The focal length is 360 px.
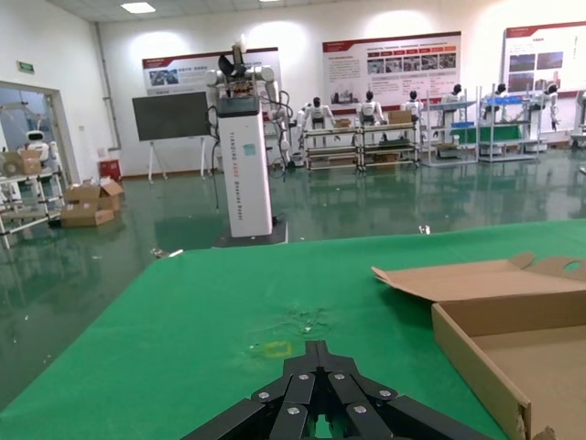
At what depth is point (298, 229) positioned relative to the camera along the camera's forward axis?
3.436 meters

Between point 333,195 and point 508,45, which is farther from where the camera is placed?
point 508,45

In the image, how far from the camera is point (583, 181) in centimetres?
428.6

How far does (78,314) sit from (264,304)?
2.271 metres

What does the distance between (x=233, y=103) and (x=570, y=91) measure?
649.2cm

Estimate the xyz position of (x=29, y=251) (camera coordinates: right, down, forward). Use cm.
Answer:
(-262.9, 33.6, 358.2)

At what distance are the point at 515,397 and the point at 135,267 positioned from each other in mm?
3130

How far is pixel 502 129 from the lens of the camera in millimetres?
5635

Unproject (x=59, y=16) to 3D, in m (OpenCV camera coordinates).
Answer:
(-3.757, -3.264, 5.767)

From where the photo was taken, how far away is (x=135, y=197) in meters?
5.363

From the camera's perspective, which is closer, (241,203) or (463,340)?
(463,340)

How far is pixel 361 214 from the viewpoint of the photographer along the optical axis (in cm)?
371.5

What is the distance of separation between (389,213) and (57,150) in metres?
4.855

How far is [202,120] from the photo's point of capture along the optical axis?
6378 millimetres

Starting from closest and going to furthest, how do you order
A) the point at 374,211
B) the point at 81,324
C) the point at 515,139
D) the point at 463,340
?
the point at 463,340, the point at 81,324, the point at 374,211, the point at 515,139

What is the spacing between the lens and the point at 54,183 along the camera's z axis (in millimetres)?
5003

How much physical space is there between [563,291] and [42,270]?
3681mm

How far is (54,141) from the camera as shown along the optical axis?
19.042ft

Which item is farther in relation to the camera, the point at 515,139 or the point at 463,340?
the point at 515,139

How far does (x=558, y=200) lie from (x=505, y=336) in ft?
13.498

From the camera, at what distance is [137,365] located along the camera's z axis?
1.662 feet

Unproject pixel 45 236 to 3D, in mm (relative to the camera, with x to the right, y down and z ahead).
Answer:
(-2750, 210, 3989)

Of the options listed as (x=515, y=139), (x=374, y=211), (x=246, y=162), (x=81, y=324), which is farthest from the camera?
(x=515, y=139)
